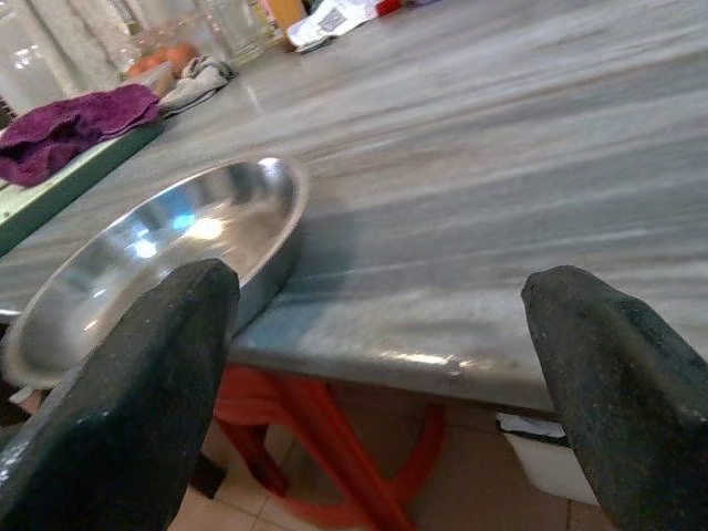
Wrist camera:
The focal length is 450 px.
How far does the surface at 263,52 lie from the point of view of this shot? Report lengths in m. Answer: Around 0.740 m.
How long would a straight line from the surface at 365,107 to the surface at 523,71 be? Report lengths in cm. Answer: 11.5 cm
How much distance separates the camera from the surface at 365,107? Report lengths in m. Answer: Somewhere near 0.338 m.
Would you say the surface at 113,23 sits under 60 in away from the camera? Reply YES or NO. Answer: YES
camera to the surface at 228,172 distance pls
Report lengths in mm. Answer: Close to 273 mm.
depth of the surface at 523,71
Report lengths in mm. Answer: Maybe 273 mm.
